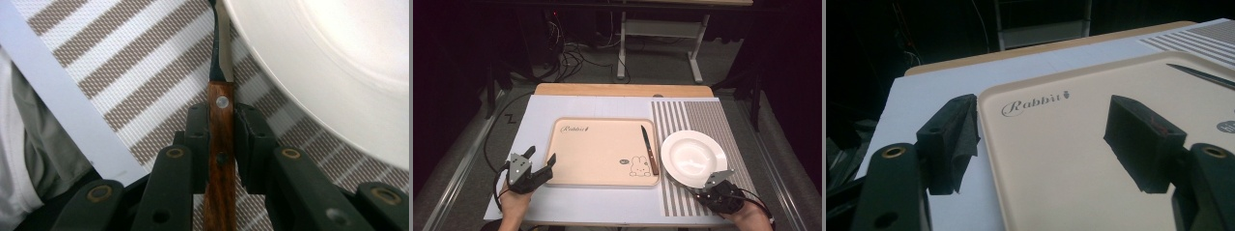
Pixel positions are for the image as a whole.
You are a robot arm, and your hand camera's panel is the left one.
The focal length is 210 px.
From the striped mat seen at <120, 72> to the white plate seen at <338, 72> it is 10.4 cm.
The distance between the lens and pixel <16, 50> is 11.1 cm.
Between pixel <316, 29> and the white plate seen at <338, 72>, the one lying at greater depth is pixel <316, 29>.
